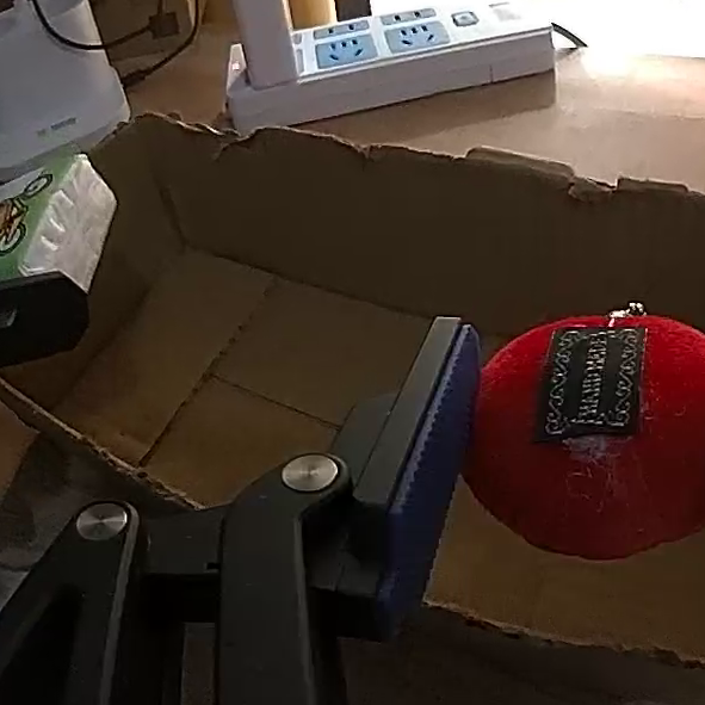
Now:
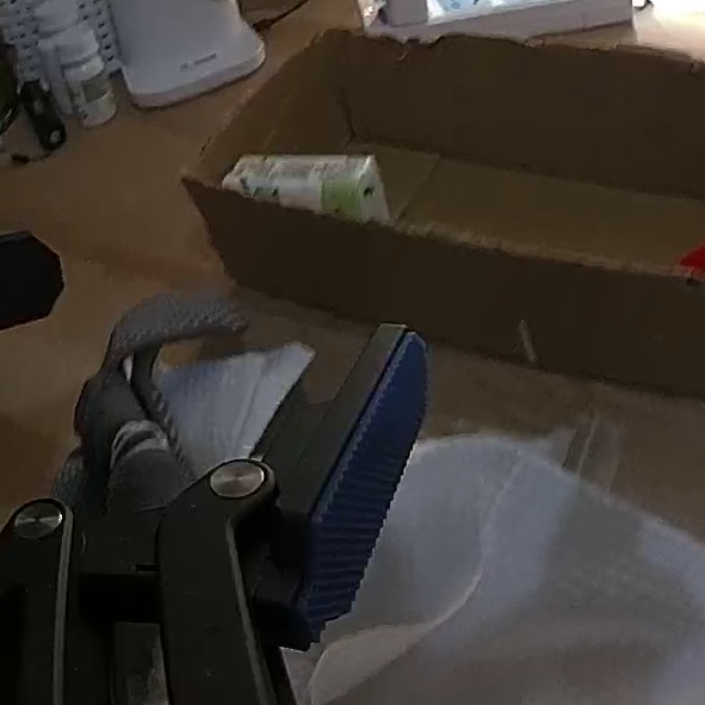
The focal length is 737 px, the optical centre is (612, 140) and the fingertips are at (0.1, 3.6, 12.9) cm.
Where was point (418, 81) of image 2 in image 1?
[240, 184]
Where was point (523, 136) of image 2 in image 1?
[364, 263]
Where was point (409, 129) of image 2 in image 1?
[236, 244]
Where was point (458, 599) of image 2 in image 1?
out of view
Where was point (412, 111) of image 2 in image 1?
[236, 223]
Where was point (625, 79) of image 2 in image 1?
[490, 198]
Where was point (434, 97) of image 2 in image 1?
[261, 205]
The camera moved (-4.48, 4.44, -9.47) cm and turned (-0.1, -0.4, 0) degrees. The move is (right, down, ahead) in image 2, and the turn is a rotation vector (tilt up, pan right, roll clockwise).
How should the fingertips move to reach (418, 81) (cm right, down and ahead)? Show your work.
In image 1: (240, 184)
Lens distortion: too large to triangulate
Depth by eye ≈ 34.4 cm
Right of the camera ≈ -9.3 cm
Down from the camera ≈ -2.8 cm
From the fingertips = (right, down, depth) - fingertips = (-9.3, -2.8, 34.4) - (0.1, 3.6, 12.9) = (-9.4, -6.4, 21.5) cm
Would the fingertips close on that exact spot? no
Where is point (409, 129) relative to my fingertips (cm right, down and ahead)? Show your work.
In image 1: (236, 244)
Lens distortion: too large to triangulate
Depth by eye ≈ 35.9 cm
Right of the camera ≈ -10.1 cm
Down from the camera ≈ -0.6 cm
From the fingertips = (right, down, depth) - fingertips = (-10.1, -0.6, 35.9) - (0.1, 3.6, 12.9) = (-10.2, -4.2, 23.0) cm
Would the fingertips close on that exact spot? no
